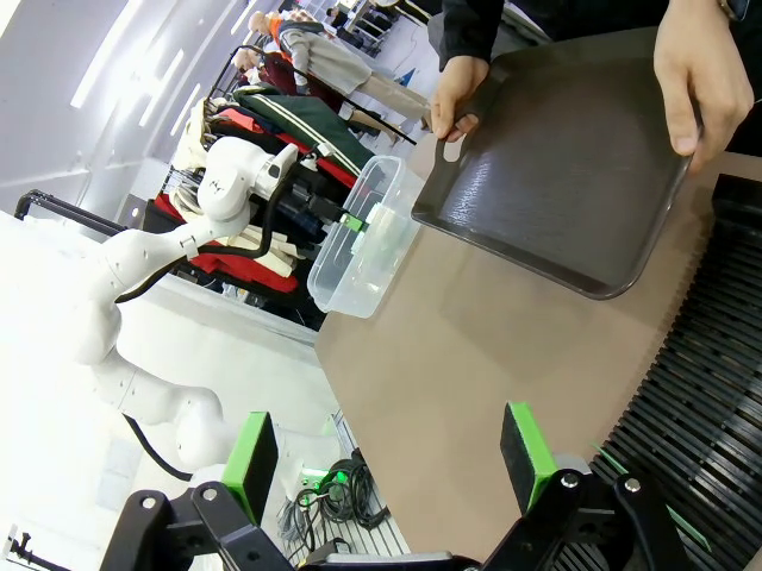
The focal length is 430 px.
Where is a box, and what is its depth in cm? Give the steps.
Position in the image: (358, 244)
Endpoints: (331, 311), (407, 169)
Apparent size = √((407 − 331)² + (311 − 169)²) = 161 px
True size ≈ 29.9 cm
Depth = focal length × true size ÷ apparent size = 430 × 29.9 ÷ 161 = 79.9 cm
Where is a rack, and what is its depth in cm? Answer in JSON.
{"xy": [714, 394], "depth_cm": 26.2}
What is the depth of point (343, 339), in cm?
93.9
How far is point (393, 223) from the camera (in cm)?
78.7
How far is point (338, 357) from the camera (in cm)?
91.7
